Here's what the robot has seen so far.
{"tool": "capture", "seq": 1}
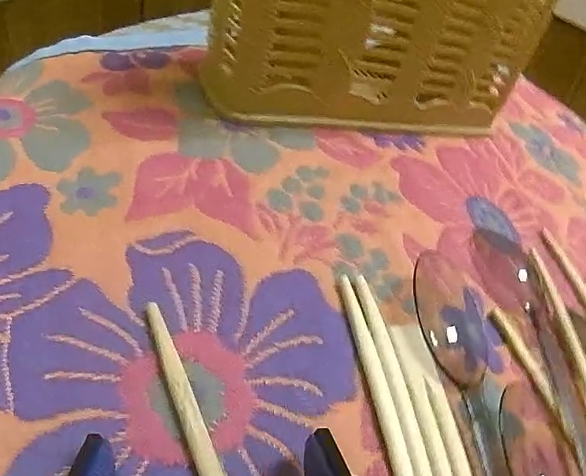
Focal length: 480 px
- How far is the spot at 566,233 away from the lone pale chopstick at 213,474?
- 23.4 cm
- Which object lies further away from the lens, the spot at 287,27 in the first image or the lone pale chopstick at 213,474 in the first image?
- the spot at 287,27 in the first image
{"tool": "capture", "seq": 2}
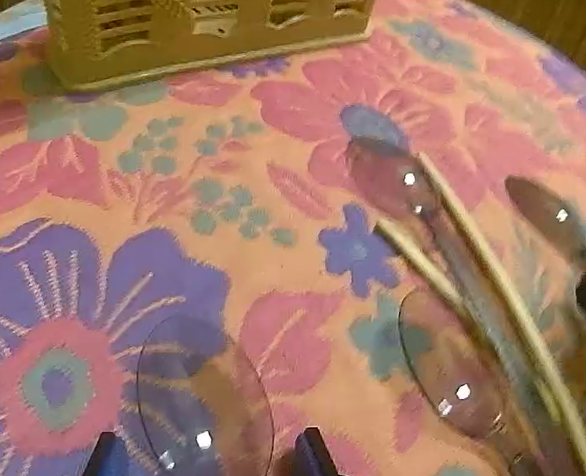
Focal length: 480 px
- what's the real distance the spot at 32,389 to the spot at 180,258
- 6.4 cm
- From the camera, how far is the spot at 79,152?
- 18.1 cm
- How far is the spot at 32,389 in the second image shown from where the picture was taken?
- 11.9 cm
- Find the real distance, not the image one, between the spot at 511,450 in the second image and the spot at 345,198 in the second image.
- 11.0 cm
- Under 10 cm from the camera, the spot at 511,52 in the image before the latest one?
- no
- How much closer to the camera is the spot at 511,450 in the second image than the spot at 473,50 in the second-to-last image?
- 10.2 cm
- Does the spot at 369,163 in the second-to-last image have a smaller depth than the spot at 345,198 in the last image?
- no
